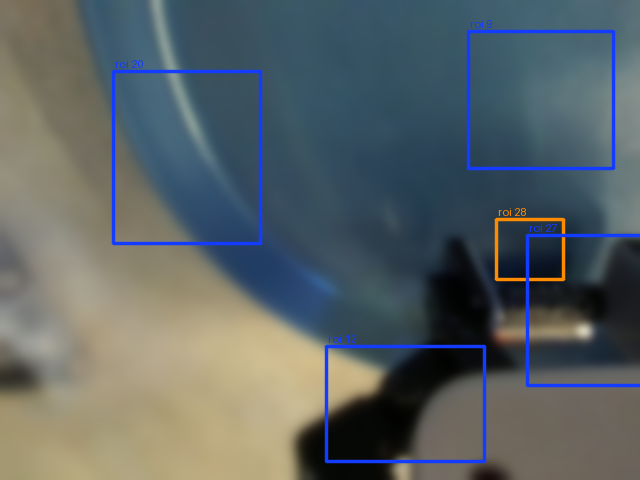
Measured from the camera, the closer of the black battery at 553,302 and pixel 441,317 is pixel 441,317.
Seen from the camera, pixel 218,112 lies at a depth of 0.15 m.
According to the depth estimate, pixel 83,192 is 0.18 m from the camera.
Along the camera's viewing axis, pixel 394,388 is 0.10 m out.
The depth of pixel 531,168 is 0.15 m.
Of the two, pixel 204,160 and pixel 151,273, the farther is pixel 151,273.
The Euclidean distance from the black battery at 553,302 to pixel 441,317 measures 0.05 m.
